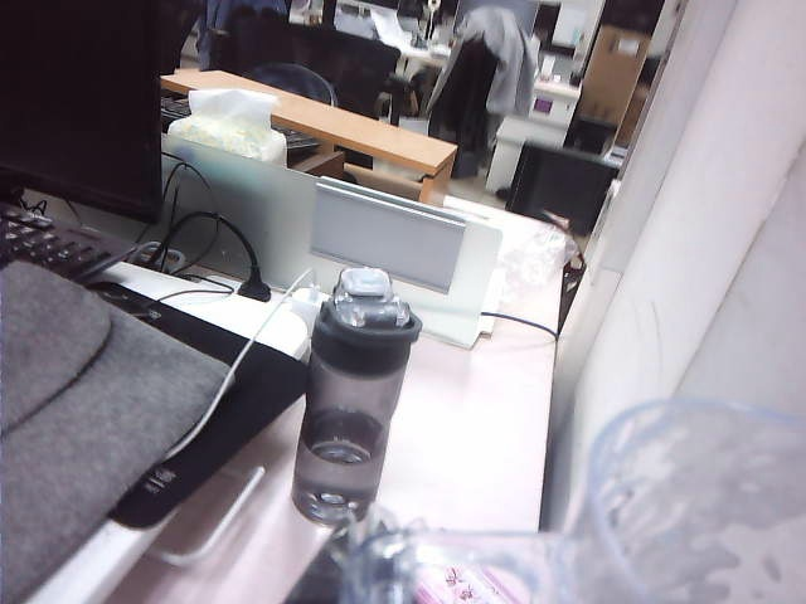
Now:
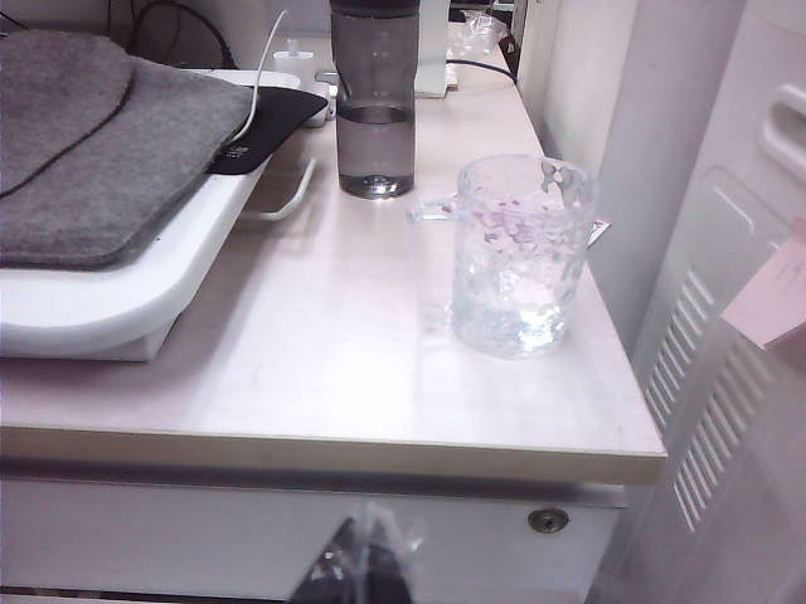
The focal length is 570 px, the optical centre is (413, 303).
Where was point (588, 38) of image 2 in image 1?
[616, 381]
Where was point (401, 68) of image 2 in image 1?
[371, 416]
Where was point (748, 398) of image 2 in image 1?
out of view
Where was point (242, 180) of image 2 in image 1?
[137, 538]
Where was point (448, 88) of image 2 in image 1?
[481, 335]
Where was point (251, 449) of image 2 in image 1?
out of view
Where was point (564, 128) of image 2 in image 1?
[579, 445]
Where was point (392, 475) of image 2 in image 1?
out of view
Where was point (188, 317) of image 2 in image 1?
out of view
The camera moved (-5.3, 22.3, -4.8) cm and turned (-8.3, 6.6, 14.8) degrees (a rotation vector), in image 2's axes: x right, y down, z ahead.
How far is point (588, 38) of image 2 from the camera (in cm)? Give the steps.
Match in image 1: (616, 381)
Lens distortion: small
With the camera's turn undone = (616, 381) rotated by (8.3, -6.6, -14.8) degrees = (547, 253)
Shift in y = 253 - 38 = 215 px
Pixels from centre = 253 - 303 = -50 px
Depth = (focal length * move down - pixels from centre * move ahead) / shift = (570 * 22.3 - (-50) * (-4.8)) / 215 = (12711 - 240) / 215 = 12471 / 215 = 58.0 cm
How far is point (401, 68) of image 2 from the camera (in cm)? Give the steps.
Match in image 1: (371, 416)
Lens distortion: small
With the camera's turn undone = (371, 416) rotated by (8.3, -6.6, -14.8) degrees = (326, 349)
Shift in y = 349 - 68 = 281 px
Pixels from centre = 349 - 303 = 46 px
Depth = (focal length * move down - pixels from centre * move ahead) / shift = (570 * 22.3 - 46 * (-4.8)) / 281 = (12711 - (-220.8)) / 281 = 12931.8 / 281 = 46.0 cm
